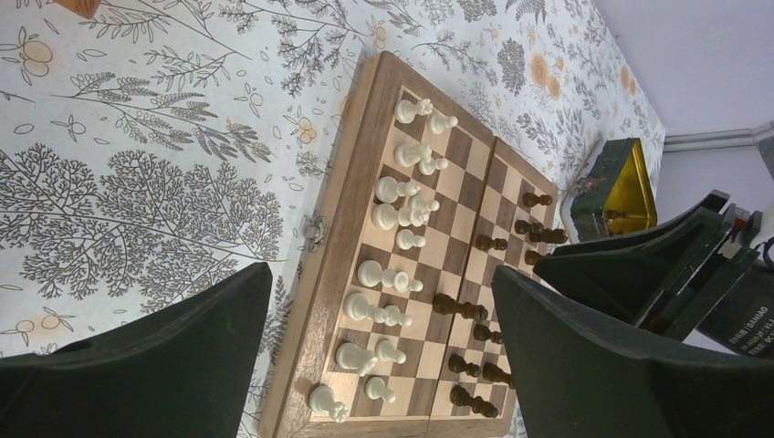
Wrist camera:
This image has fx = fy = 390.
(1) How much do the fingers need to go left or right to get in line with the board at (320, 328)? No need to be exact.
Solution: left by 0.04 m
(2) Give the depth of the dark pawn at (460, 397) relative to the camera. No need to be exact.
Solution: 0.35 m
(3) Should the end effector go left or right so it's aligned with the dark pawn at (460, 397)?
Solution: right
